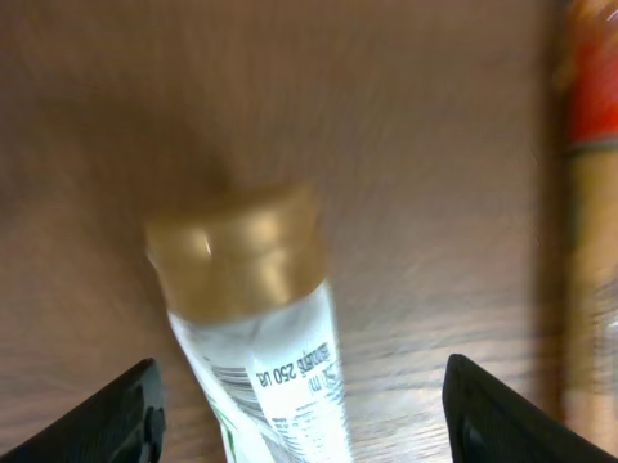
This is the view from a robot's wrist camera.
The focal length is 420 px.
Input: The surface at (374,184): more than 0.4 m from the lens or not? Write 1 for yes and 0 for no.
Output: 0
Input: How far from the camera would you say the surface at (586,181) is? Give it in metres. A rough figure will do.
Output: 0.20 m
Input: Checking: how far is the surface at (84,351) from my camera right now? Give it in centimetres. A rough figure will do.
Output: 15 cm
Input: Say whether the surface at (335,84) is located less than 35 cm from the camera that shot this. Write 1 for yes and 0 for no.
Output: 1
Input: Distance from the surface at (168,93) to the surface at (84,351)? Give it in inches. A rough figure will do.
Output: 4 in
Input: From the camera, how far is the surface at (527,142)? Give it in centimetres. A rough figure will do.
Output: 21 cm
